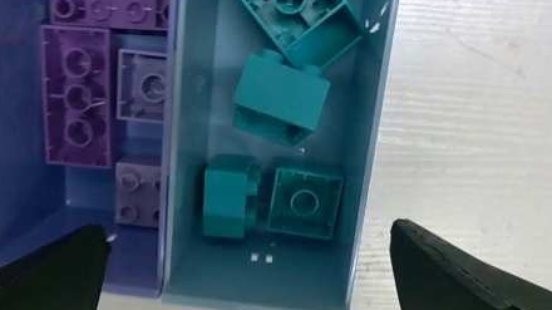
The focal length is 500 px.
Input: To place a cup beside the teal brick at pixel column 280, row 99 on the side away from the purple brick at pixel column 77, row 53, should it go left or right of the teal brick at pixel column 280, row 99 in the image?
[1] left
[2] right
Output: [2]
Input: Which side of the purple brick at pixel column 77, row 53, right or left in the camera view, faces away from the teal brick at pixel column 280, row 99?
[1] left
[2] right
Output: [1]
